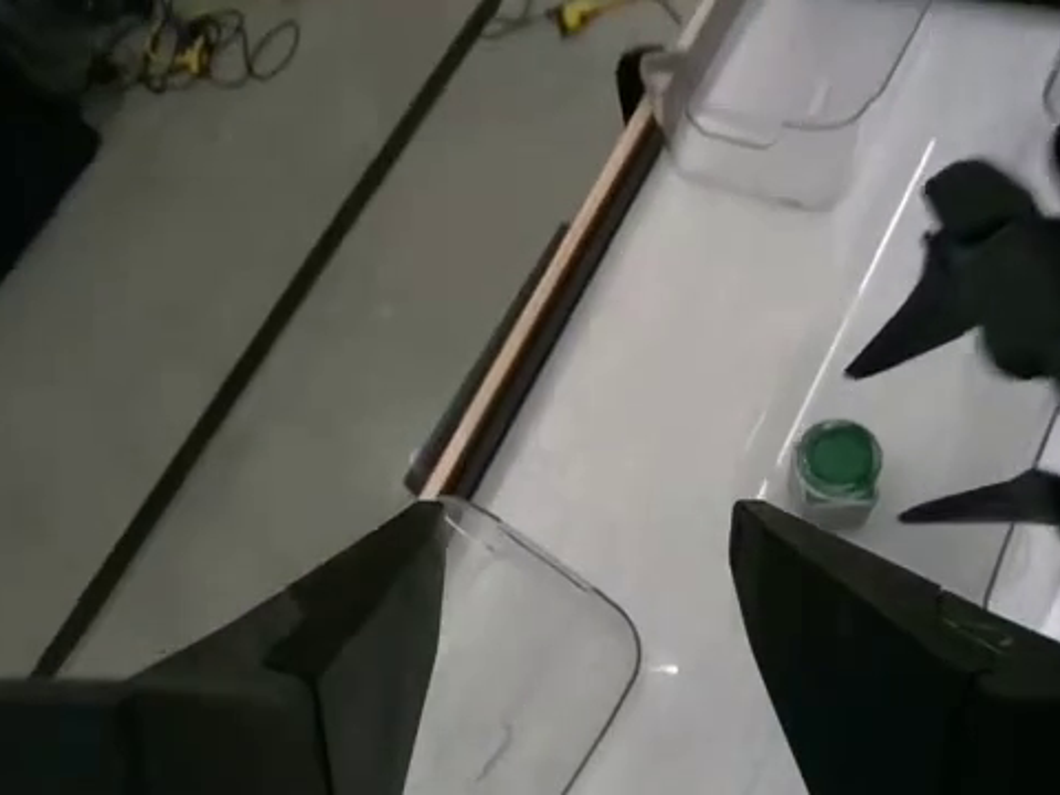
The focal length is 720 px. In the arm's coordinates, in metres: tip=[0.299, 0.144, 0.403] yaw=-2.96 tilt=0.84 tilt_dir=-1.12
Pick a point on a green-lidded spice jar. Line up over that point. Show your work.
Green-lidded spice jar: at (835, 471)
Going straight down, the gripper lands at: (723, 696)
Gap right in the picture ≈ 0.079 m
Gap up in the picture ≈ 0.108 m
Picture right, in the arm's axes = (cos(yaw), sin(yaw)) = (cos(-2.96), sin(-2.96)) = (-0.984, -0.181)
Picture up, in the arm's axes = (-sin(yaw), cos(yaw)) = (0.181, -0.984)
Move = gap right * picture right + gap up * picture up = 0.079 * (-0.984, -0.181) + 0.108 * (0.181, -0.984) = (-0.058, -0.121) m
Target = tip + move = (0.299, 0.144) + (-0.058, -0.121) = (0.241, 0.023) m
Length of the move = sqrt((-0.058)^2 + (-0.121)^2) = 0.134 m
Lined up to begin with (within 0.02 m)? 0.134 >= 0.02, so no
